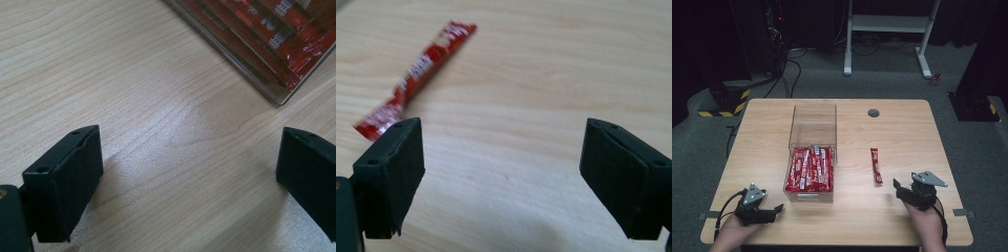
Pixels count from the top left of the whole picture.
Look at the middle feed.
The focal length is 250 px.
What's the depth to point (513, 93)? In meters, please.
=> about 0.182 m
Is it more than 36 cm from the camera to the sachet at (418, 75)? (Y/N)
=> N
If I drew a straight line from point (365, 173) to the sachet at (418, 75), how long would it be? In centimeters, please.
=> about 12.5 cm
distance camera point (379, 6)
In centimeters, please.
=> about 25.6 cm
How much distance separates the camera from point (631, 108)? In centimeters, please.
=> about 17.7 cm
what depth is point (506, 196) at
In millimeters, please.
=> about 134 mm
